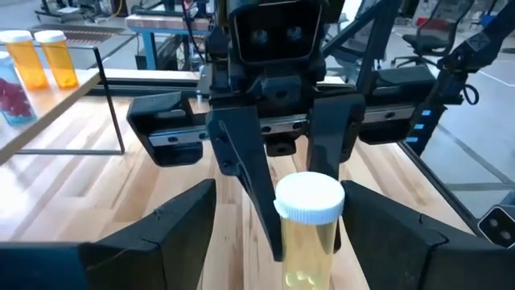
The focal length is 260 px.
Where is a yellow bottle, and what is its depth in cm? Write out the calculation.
Pixel: (51, 39)
Edges: (48, 63), (68, 53)
Span in pixels = √((68 - 48)² + (63 - 53)²) = 22 px
Physical span ≈ 2.5 cm
Distance from the camera = focal length × physical span / span in pixels = 260 × 2.5 / 22 = 29.5 cm
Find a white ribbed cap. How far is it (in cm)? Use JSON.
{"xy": [18, 37], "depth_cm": 28.3}
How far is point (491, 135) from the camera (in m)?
2.366
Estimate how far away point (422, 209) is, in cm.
38.4
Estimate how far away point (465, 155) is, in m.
2.087
